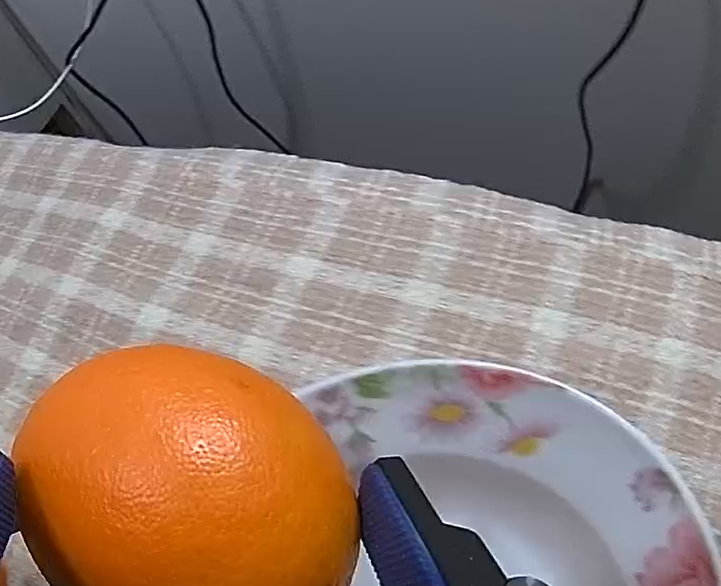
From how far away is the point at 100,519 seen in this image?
0.10 metres

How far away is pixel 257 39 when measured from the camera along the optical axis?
0.42 meters

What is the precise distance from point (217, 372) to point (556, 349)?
5.38 inches

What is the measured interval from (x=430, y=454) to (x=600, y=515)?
5.5cm

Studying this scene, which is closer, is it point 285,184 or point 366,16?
point 285,184

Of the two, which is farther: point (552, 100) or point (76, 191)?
point (552, 100)

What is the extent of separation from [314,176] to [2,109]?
0.37m

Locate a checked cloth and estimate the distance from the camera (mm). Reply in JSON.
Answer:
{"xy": [381, 269], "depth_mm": 242}

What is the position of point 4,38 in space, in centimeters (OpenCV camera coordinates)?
(-29.9, -23.1, 46.1)

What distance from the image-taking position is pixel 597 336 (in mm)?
214

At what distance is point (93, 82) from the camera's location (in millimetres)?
518

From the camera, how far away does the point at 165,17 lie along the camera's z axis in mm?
426

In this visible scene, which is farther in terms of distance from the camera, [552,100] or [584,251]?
[552,100]

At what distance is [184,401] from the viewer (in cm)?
10.9

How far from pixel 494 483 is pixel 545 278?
0.08m

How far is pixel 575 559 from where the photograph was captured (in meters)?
0.17

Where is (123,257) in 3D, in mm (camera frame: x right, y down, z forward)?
(-104, -16, 267)

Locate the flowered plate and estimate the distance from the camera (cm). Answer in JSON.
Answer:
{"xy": [535, 475], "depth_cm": 17.5}

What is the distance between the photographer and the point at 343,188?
26.8 cm
